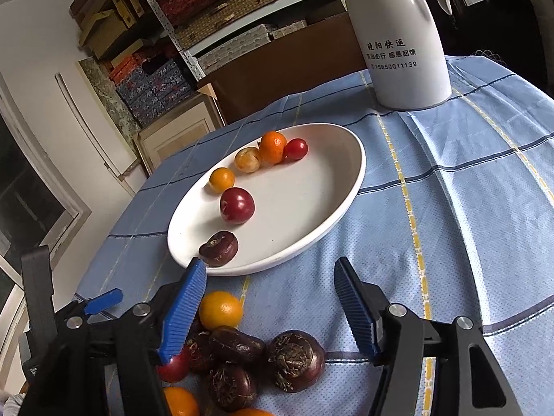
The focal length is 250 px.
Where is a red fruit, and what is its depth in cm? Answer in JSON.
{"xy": [237, 206], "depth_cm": 26.8}
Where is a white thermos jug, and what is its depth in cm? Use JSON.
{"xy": [392, 22], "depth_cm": 23.9}
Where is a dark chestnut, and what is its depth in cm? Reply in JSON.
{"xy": [294, 355], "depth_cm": 13.0}
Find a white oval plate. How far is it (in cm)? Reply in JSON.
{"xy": [301, 197], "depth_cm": 27.5}
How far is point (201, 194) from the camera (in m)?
0.36
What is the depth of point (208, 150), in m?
0.58
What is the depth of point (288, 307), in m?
0.19
